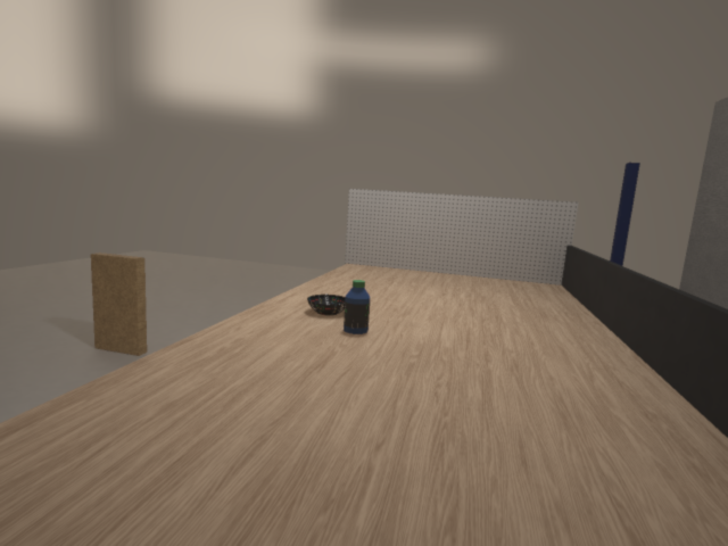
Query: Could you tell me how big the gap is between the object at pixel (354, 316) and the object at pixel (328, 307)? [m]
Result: 0.078
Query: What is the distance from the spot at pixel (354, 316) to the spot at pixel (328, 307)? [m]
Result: 0.140
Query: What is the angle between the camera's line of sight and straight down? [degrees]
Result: 80
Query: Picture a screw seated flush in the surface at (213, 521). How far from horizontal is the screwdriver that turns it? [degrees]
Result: 90
